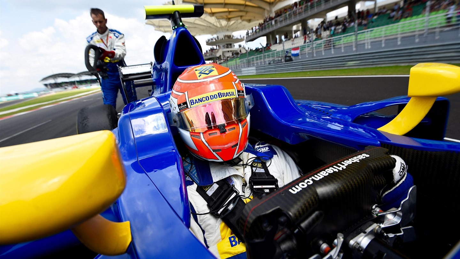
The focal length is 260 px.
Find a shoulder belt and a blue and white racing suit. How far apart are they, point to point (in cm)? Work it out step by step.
Shoulder belt: pixel (222, 201), depth ≈ 77.1 cm
Blue and white racing suit: pixel (240, 181), depth ≈ 83.7 cm
Offset across the image ≈ 7.1 cm
Depth offset = 83.7 − 77.1 = 6.6 cm
Straight-line distance = √(offset across the image² + depth offset²) = √(7.1² + 6.6²) = 9.7 cm
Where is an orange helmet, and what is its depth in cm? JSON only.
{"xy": [211, 112], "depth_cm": 79.3}
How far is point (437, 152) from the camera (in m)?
0.64
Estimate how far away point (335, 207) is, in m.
0.52
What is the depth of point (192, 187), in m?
0.80
